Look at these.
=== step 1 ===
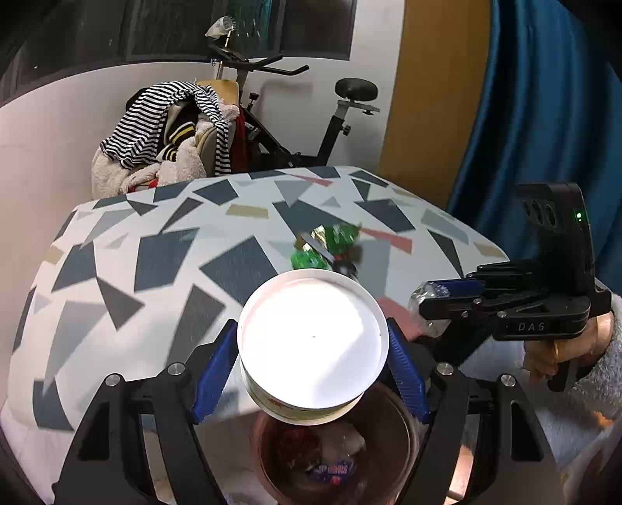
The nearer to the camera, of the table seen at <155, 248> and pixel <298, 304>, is pixel <298, 304>.
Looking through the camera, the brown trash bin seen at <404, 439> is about 297 mm away.
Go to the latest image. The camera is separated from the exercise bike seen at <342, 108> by 961 mm.
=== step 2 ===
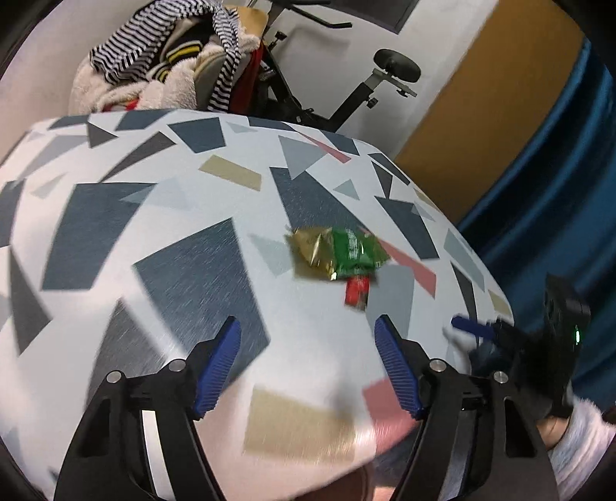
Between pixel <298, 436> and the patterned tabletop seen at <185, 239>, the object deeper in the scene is the patterned tabletop seen at <185, 239>.
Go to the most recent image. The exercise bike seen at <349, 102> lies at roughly 828 mm from the camera.
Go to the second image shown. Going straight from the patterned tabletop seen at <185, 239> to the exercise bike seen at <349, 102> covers 934 mm.
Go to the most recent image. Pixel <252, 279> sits 205 mm from the camera.
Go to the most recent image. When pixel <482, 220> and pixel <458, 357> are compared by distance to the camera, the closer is pixel <458, 357>.
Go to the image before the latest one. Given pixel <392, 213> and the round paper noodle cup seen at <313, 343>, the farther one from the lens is pixel <392, 213>.
